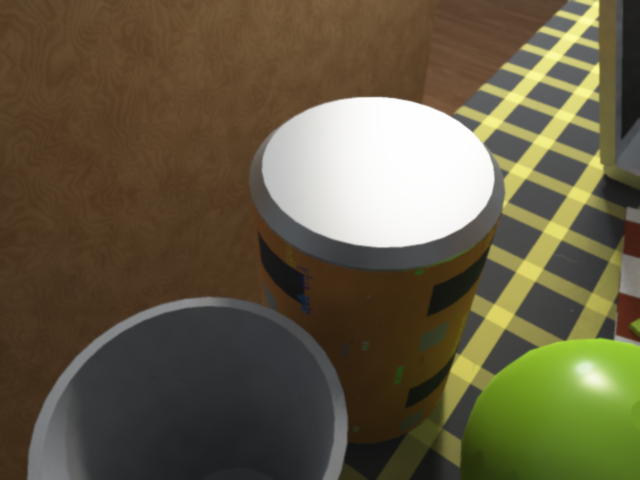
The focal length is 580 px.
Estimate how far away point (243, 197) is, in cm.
53.6
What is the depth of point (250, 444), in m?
0.201
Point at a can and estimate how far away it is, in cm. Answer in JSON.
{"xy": [376, 247], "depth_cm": 14.4}
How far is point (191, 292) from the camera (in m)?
0.536
